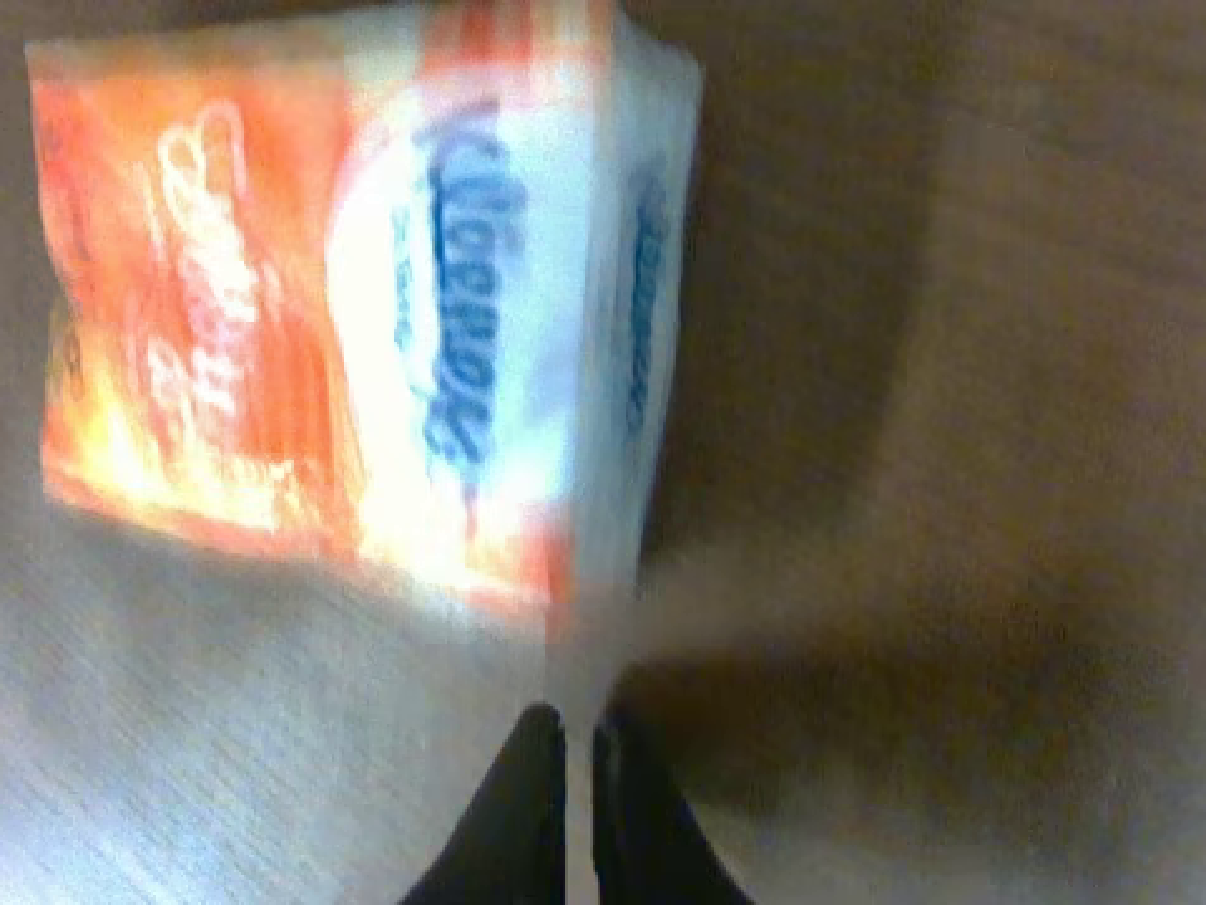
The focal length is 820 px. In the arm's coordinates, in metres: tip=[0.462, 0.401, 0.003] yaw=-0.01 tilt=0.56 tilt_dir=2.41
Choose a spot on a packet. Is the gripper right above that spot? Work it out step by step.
Packet: pixel (365, 189)
Where the gripper would land: (599, 729)
Error right in the picture ≈ -0.010 m
Error up in the picture ≈ 0.059 m
Picture right, in the arm's axes = (cos(yaw), sin(yaw)) = (cos(-0.01), sin(-0.01)) = (1.000, -0.010)
Picture up, in the arm's axes = (-sin(yaw), cos(yaw)) = (0.010, 1.000)
Move = error right × picture right + error up × picture up = -0.010 × (1.000, -0.010) + 0.059 × (0.010, 1.000) = (-0.009, 0.059) m
Goal = tip + move = (0.462, 0.401) + (-0.009, 0.059) = (0.453, 0.460) m
Length of the move = √((-0.009)² + 0.059²) = 0.060 m
Lined up (within 0.02 m)? 0.060 ≥ 0.02, so no
